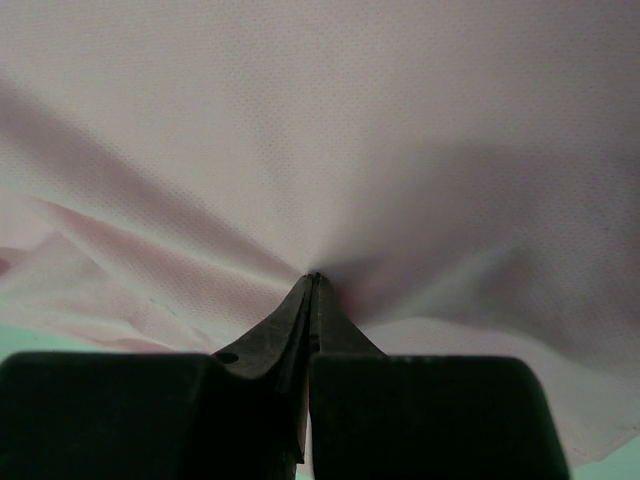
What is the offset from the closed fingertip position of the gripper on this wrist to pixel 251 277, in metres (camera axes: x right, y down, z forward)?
(-0.024, -0.003, 0.004)

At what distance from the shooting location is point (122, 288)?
6.98 inches

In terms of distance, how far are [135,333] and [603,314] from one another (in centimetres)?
19.4

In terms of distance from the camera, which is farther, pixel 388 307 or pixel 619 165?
pixel 388 307

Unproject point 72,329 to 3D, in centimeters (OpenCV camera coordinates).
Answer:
(-13.1, 4.7, 19.9)

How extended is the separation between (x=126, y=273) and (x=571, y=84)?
0.537 ft

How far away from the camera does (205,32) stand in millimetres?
107

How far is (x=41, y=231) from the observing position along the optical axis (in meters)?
0.173

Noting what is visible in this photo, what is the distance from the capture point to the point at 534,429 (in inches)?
1.20

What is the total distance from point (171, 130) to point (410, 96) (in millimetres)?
76

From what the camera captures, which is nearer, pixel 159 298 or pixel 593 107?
pixel 593 107

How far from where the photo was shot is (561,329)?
0.134m

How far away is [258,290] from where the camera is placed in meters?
0.156

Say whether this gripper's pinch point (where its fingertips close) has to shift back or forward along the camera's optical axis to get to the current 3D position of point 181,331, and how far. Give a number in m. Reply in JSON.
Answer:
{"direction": "forward", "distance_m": 0.033}

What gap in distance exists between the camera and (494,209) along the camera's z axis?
0.379 feet

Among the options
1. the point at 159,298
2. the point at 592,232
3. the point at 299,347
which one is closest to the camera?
the point at 299,347

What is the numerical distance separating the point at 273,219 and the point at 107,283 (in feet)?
0.312

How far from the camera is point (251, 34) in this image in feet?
0.342

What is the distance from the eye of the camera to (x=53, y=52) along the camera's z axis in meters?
0.119

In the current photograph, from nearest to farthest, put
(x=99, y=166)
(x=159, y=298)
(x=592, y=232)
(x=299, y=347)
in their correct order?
1. (x=299, y=347)
2. (x=592, y=232)
3. (x=99, y=166)
4. (x=159, y=298)

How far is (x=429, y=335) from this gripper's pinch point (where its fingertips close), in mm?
49

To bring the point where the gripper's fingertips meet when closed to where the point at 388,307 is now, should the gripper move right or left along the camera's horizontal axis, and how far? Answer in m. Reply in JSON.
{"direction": "right", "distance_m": 0.028}

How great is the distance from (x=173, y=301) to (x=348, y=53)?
118 millimetres

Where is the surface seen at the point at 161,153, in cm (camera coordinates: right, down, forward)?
(-5.6, -2.9, 13.2)

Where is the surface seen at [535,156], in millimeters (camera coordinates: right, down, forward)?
(56, -22, 105)

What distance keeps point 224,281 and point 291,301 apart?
0.166 feet

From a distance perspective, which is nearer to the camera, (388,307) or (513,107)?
(513,107)
